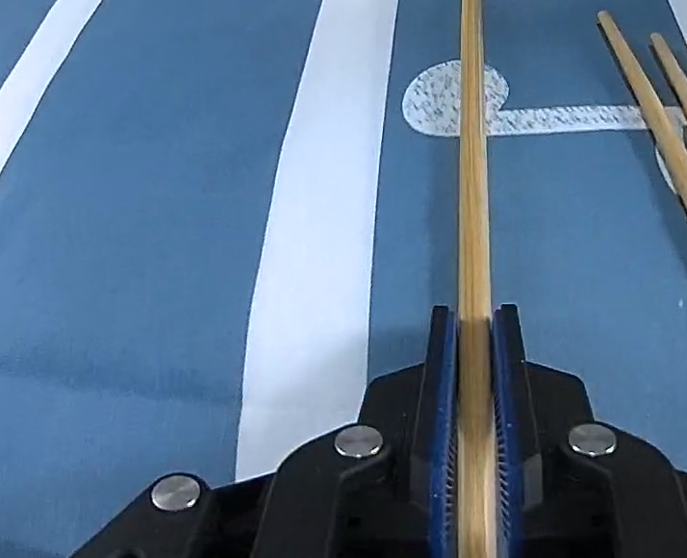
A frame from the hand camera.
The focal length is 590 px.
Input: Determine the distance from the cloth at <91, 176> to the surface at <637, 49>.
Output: roughly 181 mm
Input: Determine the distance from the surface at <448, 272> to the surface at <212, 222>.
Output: roughly 64 mm
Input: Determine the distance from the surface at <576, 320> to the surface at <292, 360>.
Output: roughly 65 mm
